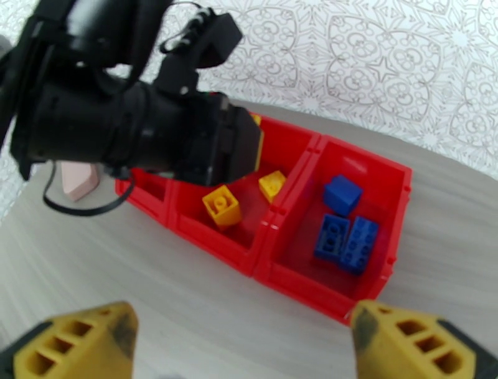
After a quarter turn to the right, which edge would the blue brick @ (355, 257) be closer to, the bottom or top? bottom
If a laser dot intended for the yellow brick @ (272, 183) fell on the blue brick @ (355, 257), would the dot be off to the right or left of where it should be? right
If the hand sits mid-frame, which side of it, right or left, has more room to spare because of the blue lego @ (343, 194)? left
